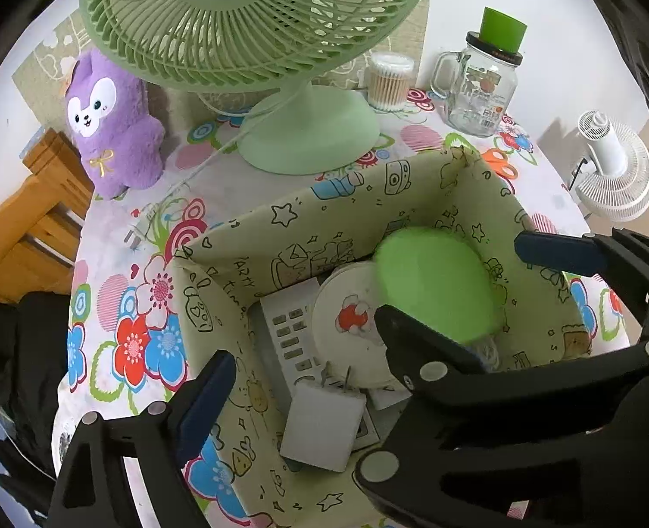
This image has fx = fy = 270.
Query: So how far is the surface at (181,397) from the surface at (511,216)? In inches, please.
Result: 7.4 inches.
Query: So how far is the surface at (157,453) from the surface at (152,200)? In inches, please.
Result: 12.2 inches.
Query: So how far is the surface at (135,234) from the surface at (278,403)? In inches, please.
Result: 9.5 inches.
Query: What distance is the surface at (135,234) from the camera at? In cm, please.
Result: 24.4 centimeters.
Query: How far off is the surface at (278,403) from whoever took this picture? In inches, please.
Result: 6.3 inches.
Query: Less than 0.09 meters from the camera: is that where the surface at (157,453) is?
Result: Yes.
